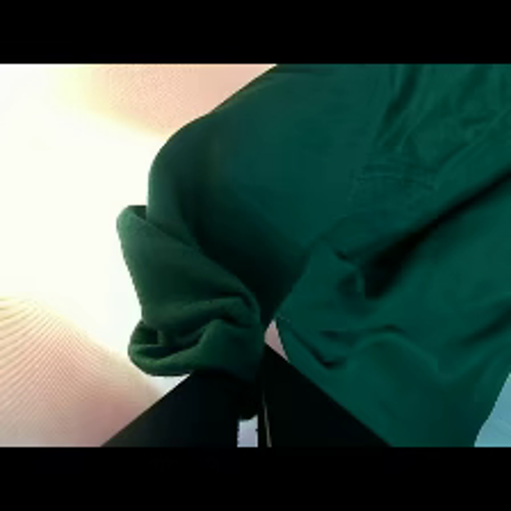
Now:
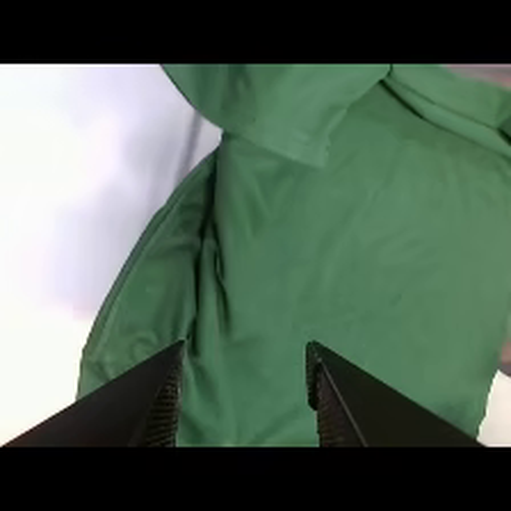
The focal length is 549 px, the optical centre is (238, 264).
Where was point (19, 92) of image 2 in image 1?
out of view
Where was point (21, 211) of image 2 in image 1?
out of view
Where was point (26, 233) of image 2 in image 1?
out of view
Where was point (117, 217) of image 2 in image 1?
out of view
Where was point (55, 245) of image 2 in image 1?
out of view
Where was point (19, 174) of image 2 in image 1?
out of view
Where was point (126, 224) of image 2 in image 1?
out of view
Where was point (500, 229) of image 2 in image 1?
out of view
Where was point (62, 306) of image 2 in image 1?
out of view
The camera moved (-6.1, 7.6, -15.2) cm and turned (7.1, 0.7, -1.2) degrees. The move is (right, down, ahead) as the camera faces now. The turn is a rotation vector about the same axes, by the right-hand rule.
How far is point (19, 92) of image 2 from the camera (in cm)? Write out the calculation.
In image 1: out of view, so can't triangulate
Depth by eye ~ 28.5 cm
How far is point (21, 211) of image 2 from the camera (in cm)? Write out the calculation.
In image 1: out of view, so can't triangulate
Depth by eye ~ 30.0 cm
